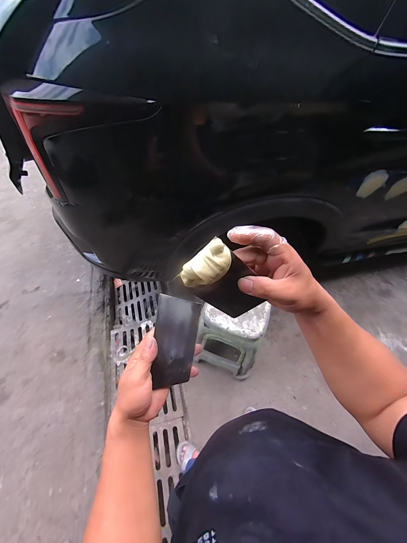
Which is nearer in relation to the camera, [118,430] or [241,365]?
[118,430]

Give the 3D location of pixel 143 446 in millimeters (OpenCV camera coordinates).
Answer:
(-82, 241, 309)

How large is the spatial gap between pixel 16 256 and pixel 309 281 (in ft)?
6.667

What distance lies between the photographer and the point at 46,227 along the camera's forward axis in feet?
6.945

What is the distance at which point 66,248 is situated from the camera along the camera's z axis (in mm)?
1807

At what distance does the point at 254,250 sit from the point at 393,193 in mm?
1199

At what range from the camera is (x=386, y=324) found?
5.365ft

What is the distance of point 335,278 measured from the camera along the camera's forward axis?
1.783 metres

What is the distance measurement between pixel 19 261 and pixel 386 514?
2114 mm

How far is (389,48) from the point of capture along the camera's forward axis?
68.9 cm

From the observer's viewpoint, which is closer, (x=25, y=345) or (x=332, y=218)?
(x=332, y=218)

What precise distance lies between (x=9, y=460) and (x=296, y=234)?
1.814 meters

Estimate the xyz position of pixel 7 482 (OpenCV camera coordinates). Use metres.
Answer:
(-0.891, 0.956, 1.020)

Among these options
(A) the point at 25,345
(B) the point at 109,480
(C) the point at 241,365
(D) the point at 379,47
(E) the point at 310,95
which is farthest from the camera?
(A) the point at 25,345

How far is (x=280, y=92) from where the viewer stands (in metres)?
0.961

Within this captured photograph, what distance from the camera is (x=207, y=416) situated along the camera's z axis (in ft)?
4.056

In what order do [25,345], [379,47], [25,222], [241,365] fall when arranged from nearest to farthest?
[379,47] < [241,365] < [25,345] < [25,222]

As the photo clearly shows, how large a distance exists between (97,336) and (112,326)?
132mm

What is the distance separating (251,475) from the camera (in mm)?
265

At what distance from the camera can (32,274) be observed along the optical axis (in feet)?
5.357

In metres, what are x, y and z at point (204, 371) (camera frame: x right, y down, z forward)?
(0.007, 0.600, 1.350)

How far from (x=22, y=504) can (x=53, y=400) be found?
0.395 meters
